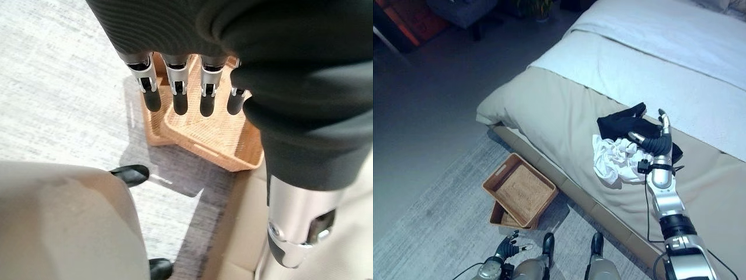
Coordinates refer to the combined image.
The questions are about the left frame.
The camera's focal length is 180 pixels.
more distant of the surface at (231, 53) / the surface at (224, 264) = surface at (224, 264)
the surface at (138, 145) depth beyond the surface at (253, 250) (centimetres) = 17
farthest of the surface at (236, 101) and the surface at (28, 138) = surface at (28, 138)
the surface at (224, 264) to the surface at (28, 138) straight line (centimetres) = 62
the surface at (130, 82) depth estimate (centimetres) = 61
